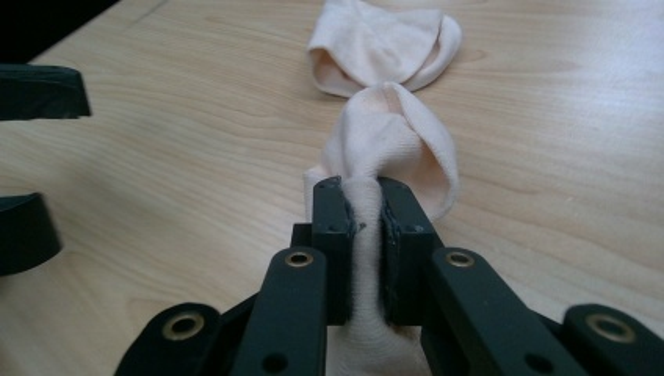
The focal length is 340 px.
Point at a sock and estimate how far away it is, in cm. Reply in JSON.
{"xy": [376, 44], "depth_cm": 20.5}
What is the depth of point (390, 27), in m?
0.21
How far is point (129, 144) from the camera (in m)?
0.23
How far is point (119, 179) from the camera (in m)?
0.21
